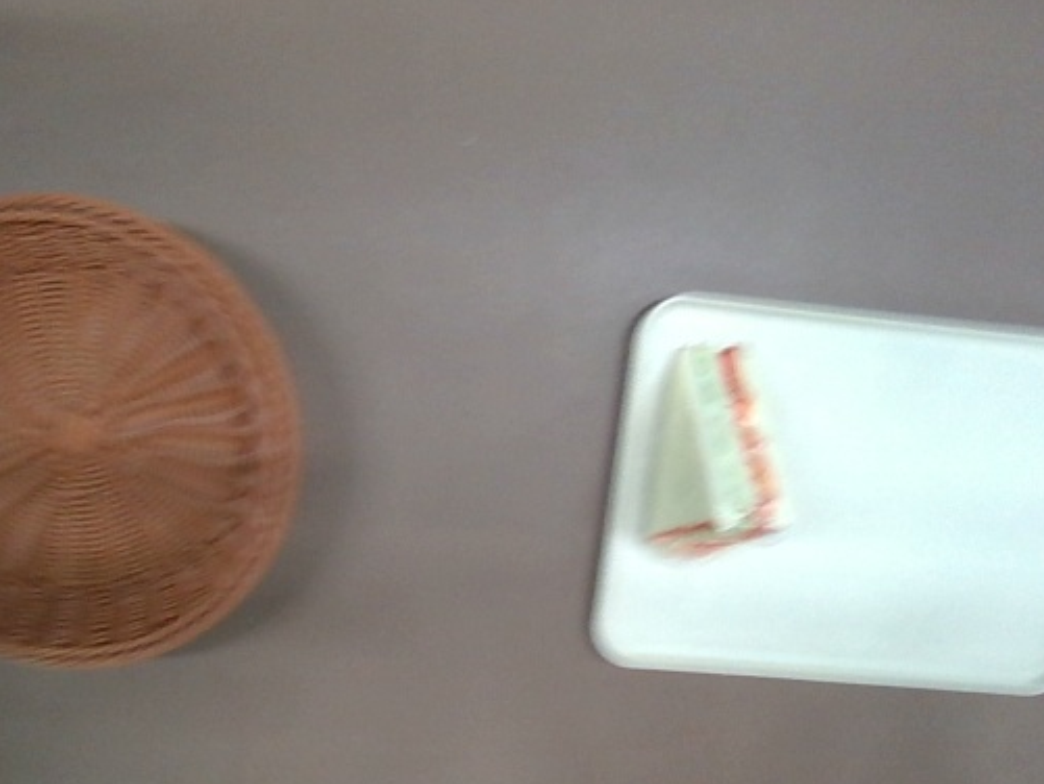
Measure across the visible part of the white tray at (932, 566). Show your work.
Real size ≈ 27.3 cm
Opposite edges: (838, 680), (866, 314)
Size in pixels = √((866 - 838)² + (680 - 314)²) = 367 px
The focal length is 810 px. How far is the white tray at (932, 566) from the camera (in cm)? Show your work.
Depth = focal length · real size / size in pixels = 810 · 27.3 / 367 = 60.3 cm
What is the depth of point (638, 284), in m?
0.555
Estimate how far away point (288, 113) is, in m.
0.523
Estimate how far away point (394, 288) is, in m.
0.546
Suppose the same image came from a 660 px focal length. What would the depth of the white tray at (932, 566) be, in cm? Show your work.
Depth = focal length · real size / size in pixels = 660 · 27.3 / 367 = 49.1 cm
